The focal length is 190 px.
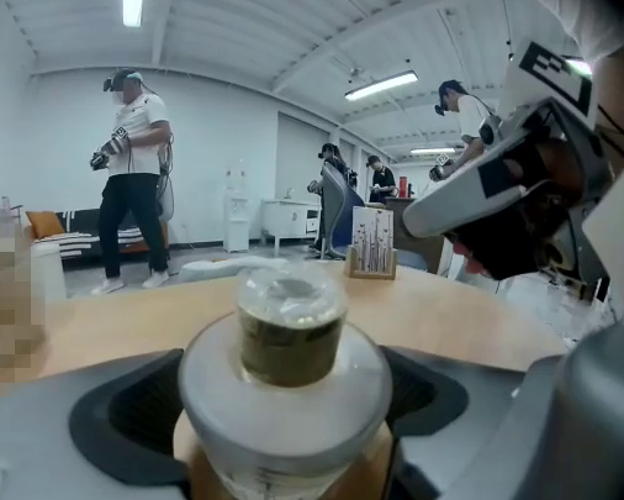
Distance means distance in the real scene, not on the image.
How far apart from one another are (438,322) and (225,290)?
31.7 centimetres

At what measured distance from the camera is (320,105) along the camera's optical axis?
362.2 centimetres

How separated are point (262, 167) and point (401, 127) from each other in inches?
154.18

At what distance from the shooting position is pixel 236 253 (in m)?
2.462

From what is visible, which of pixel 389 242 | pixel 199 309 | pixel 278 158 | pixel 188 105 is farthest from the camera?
pixel 278 158

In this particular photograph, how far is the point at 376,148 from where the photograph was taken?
5581 mm

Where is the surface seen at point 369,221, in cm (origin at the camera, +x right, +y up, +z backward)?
(12.5, 6.2, -40.3)

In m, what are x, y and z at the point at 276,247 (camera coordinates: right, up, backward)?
(-0.577, 0.044, -3.022)

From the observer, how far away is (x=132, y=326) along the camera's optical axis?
13.7 cm

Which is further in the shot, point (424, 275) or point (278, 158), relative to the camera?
point (278, 158)

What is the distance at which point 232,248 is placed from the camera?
8.223ft

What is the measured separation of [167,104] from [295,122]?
8.302 feet

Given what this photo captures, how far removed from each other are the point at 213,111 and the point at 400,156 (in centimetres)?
587.1

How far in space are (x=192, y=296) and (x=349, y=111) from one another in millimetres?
5084

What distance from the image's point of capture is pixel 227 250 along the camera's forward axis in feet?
8.318

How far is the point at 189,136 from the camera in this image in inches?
87.20

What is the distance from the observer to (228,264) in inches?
22.19

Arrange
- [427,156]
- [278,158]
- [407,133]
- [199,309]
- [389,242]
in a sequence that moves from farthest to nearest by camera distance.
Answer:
1. [427,156]
2. [407,133]
3. [278,158]
4. [389,242]
5. [199,309]

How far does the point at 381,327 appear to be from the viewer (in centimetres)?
21.2

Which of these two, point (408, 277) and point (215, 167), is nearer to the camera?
point (408, 277)

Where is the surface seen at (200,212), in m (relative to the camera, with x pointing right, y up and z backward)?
(-1.727, 0.607, -2.570)

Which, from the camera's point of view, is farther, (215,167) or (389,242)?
(215,167)

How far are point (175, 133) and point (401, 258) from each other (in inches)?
126.40
